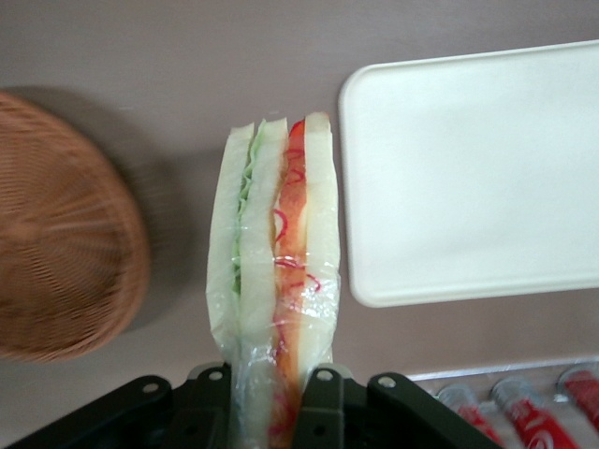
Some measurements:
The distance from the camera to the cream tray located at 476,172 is 38.2 centimetres.
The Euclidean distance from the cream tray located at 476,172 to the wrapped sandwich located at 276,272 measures 32.8 centimetres.
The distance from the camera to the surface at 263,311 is 12.2 centimetres.
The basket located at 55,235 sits 39.4 centimetres from the camera.
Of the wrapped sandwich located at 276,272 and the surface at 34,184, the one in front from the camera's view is the wrapped sandwich located at 276,272.
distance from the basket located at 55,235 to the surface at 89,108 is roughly 14.4 centimetres
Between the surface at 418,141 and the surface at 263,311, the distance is 30.4 centimetres.
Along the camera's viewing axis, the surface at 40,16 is 33.1 centimetres out.
